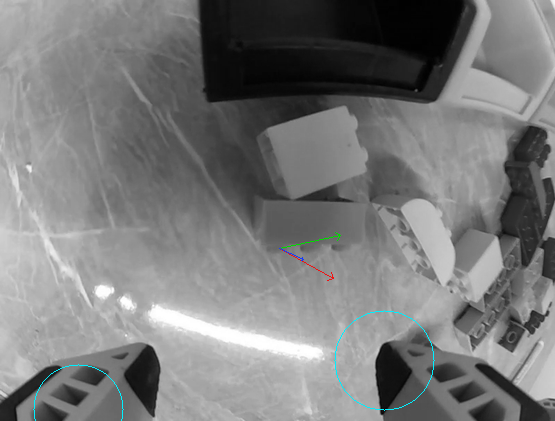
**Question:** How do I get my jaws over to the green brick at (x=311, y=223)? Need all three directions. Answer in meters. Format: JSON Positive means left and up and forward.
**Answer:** {"left_m": -0.016, "up_m": 0.025, "forward_m": 0.051}

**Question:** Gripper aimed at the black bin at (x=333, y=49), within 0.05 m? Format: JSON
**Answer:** {"result": false}

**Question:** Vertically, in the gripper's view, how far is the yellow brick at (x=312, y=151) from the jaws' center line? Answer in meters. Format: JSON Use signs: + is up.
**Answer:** {"up_m": 0.054}

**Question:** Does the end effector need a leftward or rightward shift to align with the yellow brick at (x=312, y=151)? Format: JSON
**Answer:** {"result": "right"}

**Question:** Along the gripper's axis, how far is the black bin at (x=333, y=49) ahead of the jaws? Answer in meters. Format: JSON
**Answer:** {"result_m": 0.065}

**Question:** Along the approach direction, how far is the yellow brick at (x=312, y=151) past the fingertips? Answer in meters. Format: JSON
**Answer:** {"result_m": 0.062}

